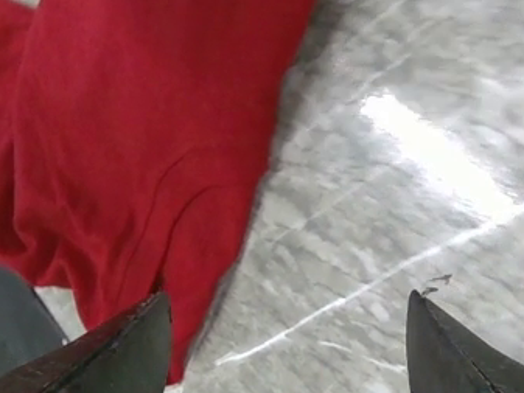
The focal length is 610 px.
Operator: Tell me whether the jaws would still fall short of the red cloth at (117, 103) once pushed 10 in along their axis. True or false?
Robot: False.
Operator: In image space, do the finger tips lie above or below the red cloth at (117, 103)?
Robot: Below.
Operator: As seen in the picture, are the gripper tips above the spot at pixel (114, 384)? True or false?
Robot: True.
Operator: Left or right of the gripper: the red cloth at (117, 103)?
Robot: left
